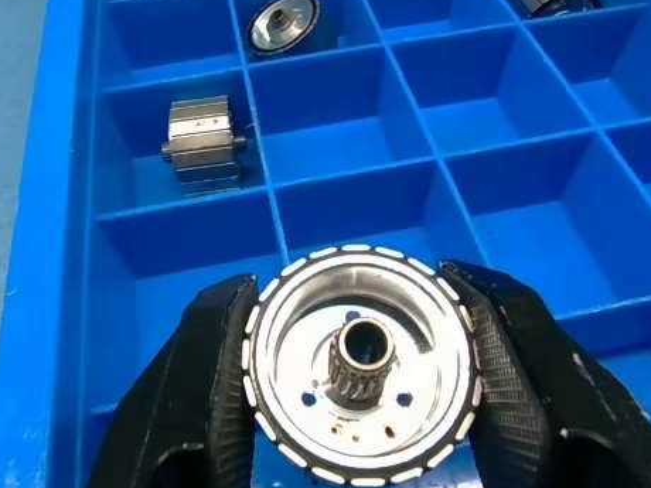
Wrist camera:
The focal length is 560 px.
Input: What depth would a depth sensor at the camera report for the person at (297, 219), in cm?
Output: No person in this image.
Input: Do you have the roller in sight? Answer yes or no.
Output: Yes.
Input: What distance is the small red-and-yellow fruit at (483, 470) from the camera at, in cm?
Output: Can't see any small red-and-yellow fruit.
